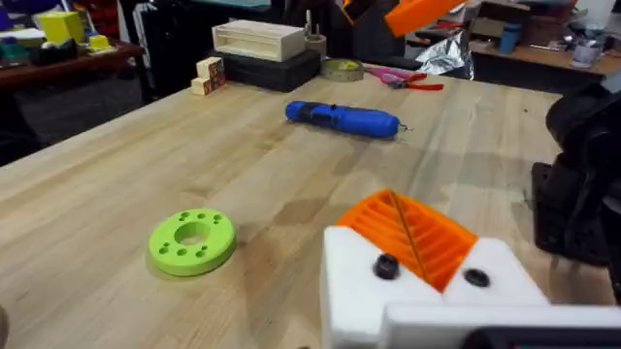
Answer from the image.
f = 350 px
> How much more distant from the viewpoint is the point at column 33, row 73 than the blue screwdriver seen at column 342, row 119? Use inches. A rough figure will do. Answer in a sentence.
It's 23 inches deeper.
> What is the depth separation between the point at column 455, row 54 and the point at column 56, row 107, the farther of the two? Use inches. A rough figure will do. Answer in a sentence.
Depth difference is 47 inches.
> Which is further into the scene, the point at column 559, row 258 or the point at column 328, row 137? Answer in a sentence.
The farther one is the point at column 328, row 137.
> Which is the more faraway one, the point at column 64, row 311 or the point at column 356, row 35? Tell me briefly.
The point at column 356, row 35.
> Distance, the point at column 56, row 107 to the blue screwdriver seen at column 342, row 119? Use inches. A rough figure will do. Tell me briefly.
roughly 115 inches
